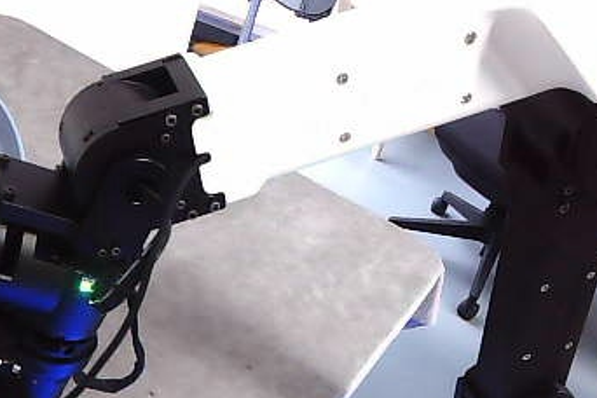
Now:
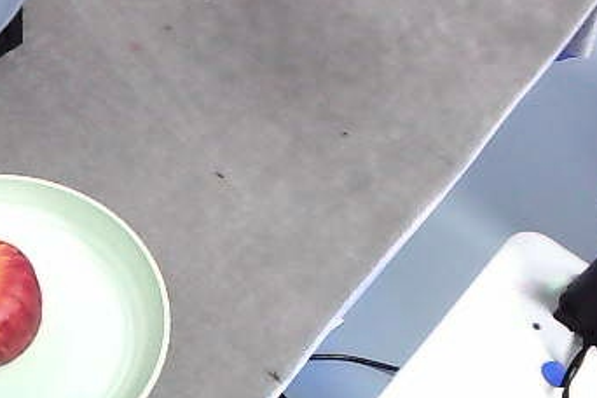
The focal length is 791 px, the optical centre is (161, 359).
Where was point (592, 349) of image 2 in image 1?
out of view
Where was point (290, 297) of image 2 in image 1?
out of view
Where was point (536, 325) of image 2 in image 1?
out of view
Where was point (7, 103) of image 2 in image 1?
out of view
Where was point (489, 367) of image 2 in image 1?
out of view
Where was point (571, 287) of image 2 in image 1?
out of view
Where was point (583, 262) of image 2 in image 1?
out of view
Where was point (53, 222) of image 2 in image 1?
out of view
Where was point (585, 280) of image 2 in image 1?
out of view
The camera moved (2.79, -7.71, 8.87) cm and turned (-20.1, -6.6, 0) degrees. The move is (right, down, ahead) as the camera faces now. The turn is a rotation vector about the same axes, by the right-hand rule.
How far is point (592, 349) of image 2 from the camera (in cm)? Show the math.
Same point in image 1: out of view, so can't triangulate
Estimated depth ≈ 54.1 cm
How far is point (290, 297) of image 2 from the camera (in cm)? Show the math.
Same point in image 1: out of view, so can't triangulate
Estimated depth ≈ 53.2 cm
